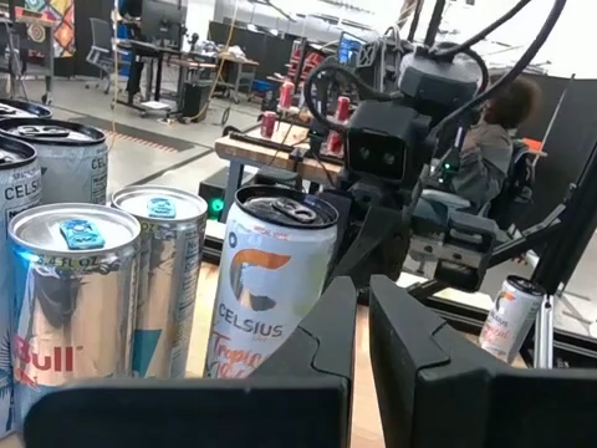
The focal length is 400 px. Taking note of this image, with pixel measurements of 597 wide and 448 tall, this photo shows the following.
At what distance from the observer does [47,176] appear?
8.49 inches

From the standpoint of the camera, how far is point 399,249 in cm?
27.7

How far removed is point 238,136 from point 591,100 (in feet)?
10.614

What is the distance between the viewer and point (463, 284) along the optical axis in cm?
28.9

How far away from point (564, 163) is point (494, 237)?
382.5 centimetres

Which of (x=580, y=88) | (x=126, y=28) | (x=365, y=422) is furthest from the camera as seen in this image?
(x=126, y=28)

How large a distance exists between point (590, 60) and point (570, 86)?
106.1cm

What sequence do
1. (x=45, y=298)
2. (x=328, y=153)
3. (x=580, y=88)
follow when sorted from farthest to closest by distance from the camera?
(x=580, y=88), (x=328, y=153), (x=45, y=298)

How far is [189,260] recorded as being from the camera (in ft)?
0.783

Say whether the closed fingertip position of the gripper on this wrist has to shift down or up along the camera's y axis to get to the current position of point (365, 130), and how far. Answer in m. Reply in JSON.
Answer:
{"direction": "up", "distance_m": 0.083}

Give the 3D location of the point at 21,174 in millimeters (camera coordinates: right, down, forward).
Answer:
(-125, -22, 188)

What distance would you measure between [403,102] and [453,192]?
1821 millimetres

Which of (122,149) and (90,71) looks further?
(90,71)

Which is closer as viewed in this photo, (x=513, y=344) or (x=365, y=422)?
(x=365, y=422)

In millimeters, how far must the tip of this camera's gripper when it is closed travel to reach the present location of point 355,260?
151

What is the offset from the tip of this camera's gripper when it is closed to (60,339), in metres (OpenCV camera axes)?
(-0.121, 0.031, 0.073)

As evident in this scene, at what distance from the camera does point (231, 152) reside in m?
1.767

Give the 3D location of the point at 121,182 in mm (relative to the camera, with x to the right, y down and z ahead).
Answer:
(-1462, -345, 3408)

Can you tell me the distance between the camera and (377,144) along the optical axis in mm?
274

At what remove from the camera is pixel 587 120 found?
3.299 m

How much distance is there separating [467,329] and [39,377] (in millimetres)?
680

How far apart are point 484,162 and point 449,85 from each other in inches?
72.69

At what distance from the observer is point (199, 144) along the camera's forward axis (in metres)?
4.943

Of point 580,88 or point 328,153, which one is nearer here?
point 328,153

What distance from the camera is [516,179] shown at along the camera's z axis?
7.115 ft

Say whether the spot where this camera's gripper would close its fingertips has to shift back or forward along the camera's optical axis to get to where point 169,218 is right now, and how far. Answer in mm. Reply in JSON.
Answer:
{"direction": "forward", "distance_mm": 114}

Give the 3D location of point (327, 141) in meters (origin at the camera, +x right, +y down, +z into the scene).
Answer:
(0.144, -0.399, 1.948)
